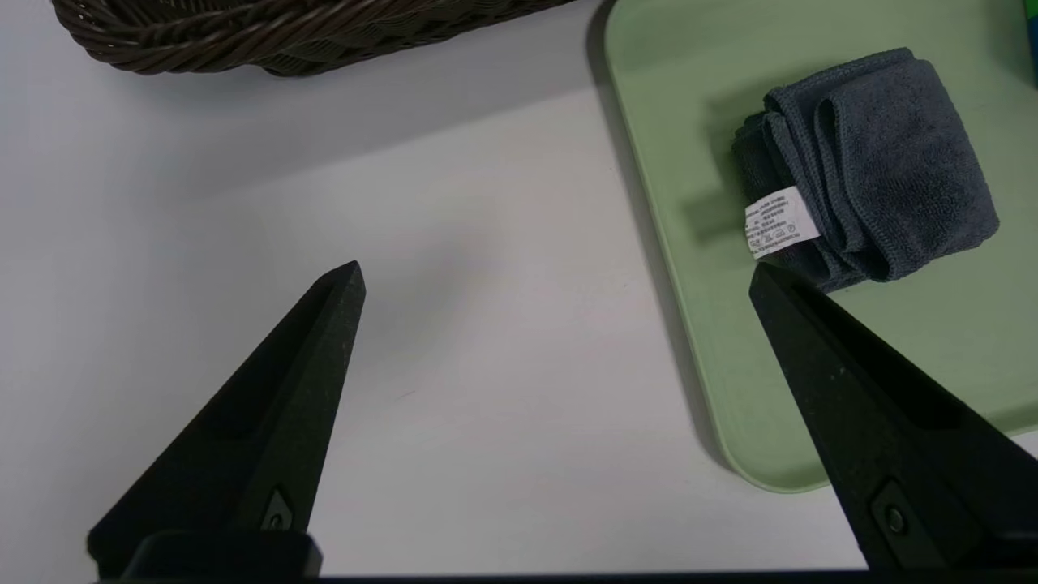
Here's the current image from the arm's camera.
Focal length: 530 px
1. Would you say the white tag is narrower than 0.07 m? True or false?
true
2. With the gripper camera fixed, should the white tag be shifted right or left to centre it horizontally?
left
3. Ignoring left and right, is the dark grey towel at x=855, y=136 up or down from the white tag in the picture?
up
